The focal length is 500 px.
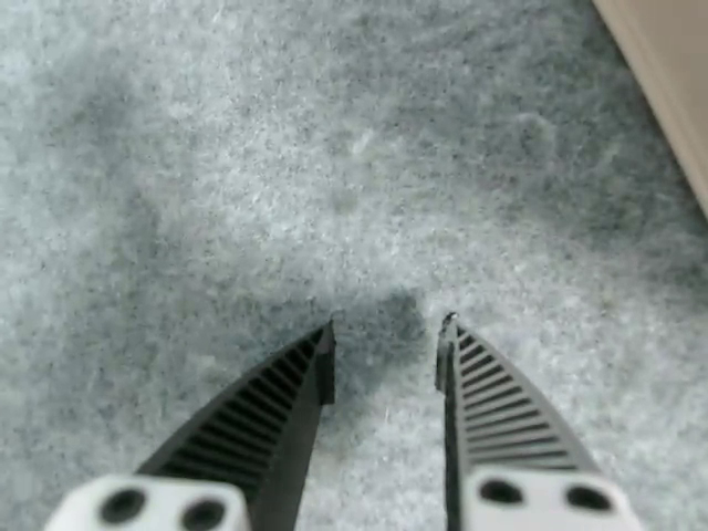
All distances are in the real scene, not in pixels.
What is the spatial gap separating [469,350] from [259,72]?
0.100 m

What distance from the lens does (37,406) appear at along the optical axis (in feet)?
0.518

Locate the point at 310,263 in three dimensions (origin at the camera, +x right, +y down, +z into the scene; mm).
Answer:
(-13, 0, 140)

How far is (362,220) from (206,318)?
0.175 feet

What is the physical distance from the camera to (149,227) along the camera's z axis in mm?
152

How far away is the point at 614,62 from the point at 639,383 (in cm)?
8.1

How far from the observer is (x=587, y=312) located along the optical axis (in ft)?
0.418

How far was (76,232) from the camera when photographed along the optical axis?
158mm

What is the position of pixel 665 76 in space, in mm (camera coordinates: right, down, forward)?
(77, -47, 124)

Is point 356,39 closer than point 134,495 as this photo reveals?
No

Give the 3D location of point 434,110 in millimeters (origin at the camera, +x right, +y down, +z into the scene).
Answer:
(22, -43, 137)

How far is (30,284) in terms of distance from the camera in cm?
16.1

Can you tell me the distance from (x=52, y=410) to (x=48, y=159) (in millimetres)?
80

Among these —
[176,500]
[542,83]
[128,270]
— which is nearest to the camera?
[176,500]

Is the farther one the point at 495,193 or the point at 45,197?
the point at 45,197

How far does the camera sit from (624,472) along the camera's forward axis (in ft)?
0.406

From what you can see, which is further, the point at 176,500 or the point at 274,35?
the point at 274,35

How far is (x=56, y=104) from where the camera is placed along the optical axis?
6.33 inches

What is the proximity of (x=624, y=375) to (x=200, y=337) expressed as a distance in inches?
4.47

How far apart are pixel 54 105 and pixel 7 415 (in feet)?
0.330

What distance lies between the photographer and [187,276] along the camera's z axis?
0.147 m

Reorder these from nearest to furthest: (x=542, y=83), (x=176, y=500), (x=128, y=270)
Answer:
(x=176, y=500), (x=542, y=83), (x=128, y=270)

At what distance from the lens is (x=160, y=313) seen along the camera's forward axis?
149mm
